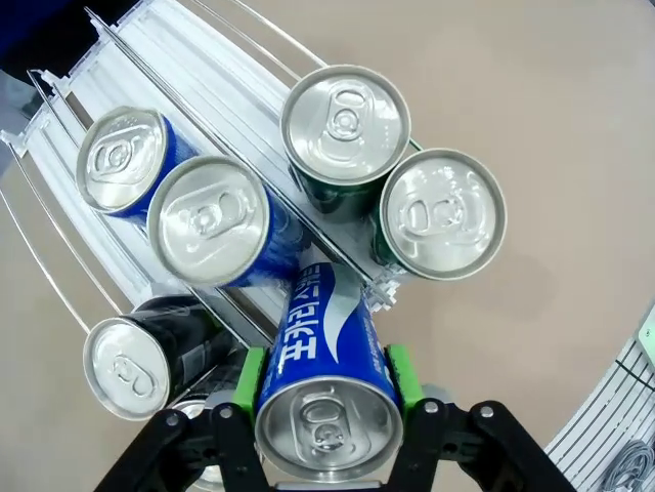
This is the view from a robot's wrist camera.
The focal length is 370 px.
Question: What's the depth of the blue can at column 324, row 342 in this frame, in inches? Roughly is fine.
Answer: approx. 5 inches

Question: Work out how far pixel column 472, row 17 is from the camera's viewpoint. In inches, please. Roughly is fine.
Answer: approx. 11 inches

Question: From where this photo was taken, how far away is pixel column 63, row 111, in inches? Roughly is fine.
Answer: approx. 11 inches

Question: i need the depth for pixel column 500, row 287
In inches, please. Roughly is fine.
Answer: approx. 11 inches

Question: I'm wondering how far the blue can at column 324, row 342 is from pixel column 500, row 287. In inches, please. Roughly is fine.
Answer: approx. 8 inches

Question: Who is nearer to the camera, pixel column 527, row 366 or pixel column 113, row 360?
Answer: pixel column 113, row 360

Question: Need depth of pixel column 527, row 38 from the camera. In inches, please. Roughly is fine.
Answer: approx. 11 inches

